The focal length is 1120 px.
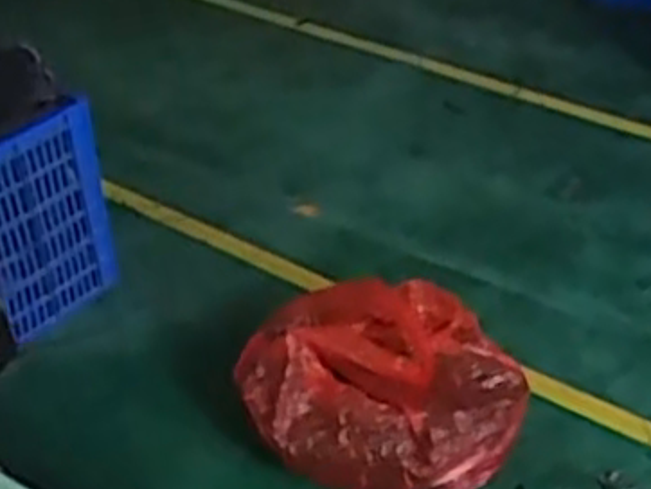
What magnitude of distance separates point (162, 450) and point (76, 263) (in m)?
0.39

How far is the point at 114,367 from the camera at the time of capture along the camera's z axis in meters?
1.90

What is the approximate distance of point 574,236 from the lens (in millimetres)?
2062

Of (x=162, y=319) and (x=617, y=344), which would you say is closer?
(x=617, y=344)

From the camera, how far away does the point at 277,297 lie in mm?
2011

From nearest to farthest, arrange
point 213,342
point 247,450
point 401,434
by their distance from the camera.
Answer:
point 401,434 < point 247,450 < point 213,342

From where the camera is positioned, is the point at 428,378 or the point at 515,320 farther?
the point at 515,320

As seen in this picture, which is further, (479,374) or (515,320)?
(515,320)

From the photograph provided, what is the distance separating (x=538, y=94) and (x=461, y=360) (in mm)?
920

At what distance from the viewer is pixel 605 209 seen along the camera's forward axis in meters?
2.11

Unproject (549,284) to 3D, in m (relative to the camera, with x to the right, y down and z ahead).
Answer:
(0.394, 0.071, 1.953)

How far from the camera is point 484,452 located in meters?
1.61

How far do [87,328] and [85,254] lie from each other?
0.13m

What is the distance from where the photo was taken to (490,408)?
162.3cm

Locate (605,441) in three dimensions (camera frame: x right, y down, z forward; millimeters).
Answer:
(415, 293, 1640)

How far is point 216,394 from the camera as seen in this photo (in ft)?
6.10

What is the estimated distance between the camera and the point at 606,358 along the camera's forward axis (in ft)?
5.86

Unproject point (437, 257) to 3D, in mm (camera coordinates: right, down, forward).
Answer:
(203, 25, 2015)

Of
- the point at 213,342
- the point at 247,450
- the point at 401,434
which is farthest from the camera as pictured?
the point at 213,342

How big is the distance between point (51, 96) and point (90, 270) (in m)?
0.32

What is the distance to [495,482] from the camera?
1.61m

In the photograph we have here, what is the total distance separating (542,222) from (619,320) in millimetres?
321

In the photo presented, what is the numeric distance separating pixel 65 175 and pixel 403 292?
591 millimetres
